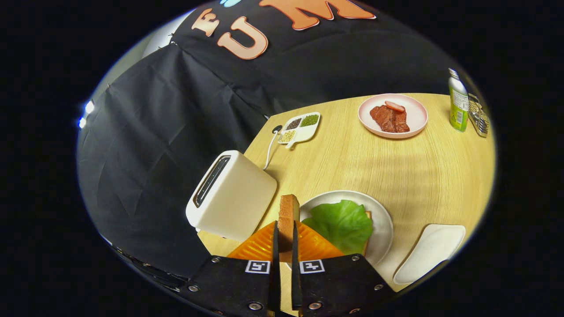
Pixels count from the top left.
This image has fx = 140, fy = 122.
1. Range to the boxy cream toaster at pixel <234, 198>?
27 centimeters
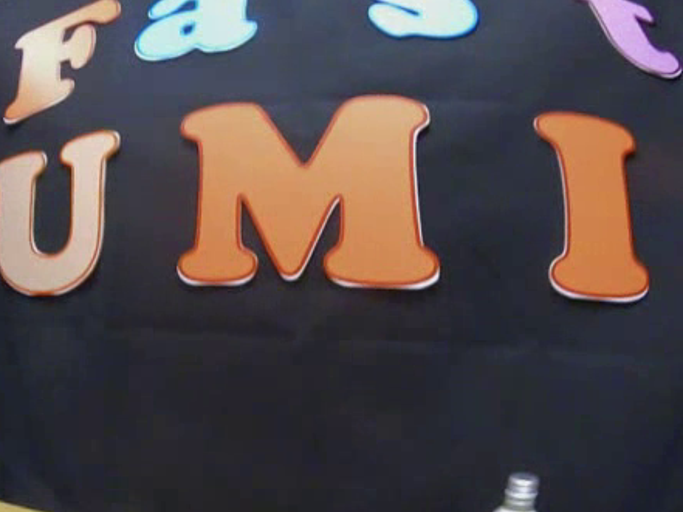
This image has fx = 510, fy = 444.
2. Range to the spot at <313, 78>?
72 centimeters
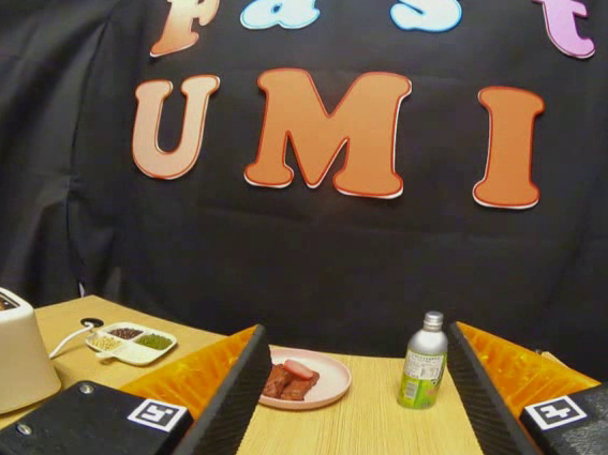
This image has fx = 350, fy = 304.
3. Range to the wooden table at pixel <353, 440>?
36 centimeters
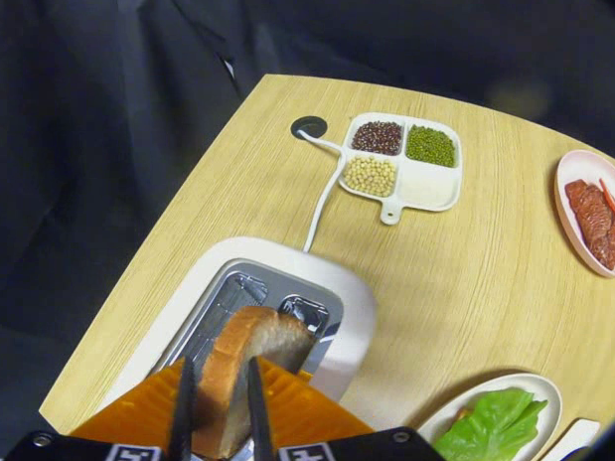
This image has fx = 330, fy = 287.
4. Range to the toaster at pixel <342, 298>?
17 centimeters
